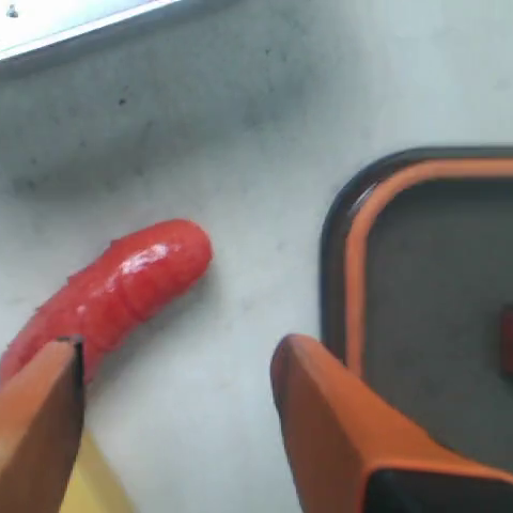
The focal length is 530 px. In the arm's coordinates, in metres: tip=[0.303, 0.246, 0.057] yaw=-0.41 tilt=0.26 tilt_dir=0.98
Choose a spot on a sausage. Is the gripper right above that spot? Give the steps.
Sausage: pixel (117, 292)
Going straight down, the gripper lands at: (173, 302)
Error right in the image ≈ -0.018 m
Error up in the image ≈ 0.009 m
Image right, in the arm's axes = (cos(yaw), sin(yaw)) = (cos(-0.41), sin(-0.41)) = (0.917, -0.399)
Image up, in the arm's axes = (-sin(yaw), cos(yaw)) = (0.399, 0.917)
Move = error right × image right + error up × image up = -0.018 × (0.917, -0.399) + 0.009 × (0.399, 0.917) = (-0.013, 0.015) m
Goal = tip + move = (0.303, 0.246) + (-0.013, 0.015) = (0.290, 0.261) m
Distance to move = √((-0.013)² + 0.015²) = 0.01985 m
Lined up (within 0.02 m)? 0.01985 < 0.02, so yes
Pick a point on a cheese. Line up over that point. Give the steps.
Cheese: pixel (98, 484)
Going straight down, the gripper lands at: (173, 302)
Error right in the image ≈ -0.024 m
Error up in the image ≈ -0.056 m
Image right, in the arm's axes = (cos(yaw), sin(yaw)) = (cos(-0.41), sin(-0.41)) = (0.917, -0.399)
Image up, in the arm's axes = (-sin(yaw), cos(yaw)) = (0.399, 0.917)
Move = error right × image right + error up × image up = -0.024 × (0.917, -0.399) + (-0.056) × (0.399, 0.917) = (-0.044, -0.042) m
Goal = tip + move = (0.303, 0.246) + (-0.044, -0.042) = (0.259, 0.204) m
Distance to move = √((-0.044)² + (-0.042)²) = 0.061 m
Already lined up (within 0.02 m)? 0.061 ≥ 0.02, so no
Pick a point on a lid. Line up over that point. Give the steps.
Lid: pixel (446, 290)
Going straight down, the gripper lands at: (173, 302)
Error right in the image ≈ 0.106 m
Error up in the image ≈ 0.005 m
Image right, in the arm's axes = (cos(yaw), sin(yaw)) = (cos(-0.41), sin(-0.41)) = (0.917, -0.399)
Image up, in the arm's axes = (-sin(yaw), cos(yaw)) = (0.399, 0.917)
Move = error right × image right + error up × image up = 0.106 × (0.917, -0.399) + 0.005 × (0.399, 0.917) = (0.099, -0.038) m
Goal = tip + move = (0.303, 0.246) + (0.099, -0.038) = (0.402, 0.208) m
Distance to move = √(0.099² + (-0.038)²) = 0.106 m
Already lined up (within 0.02 m)? 0.106 ≥ 0.02, so no
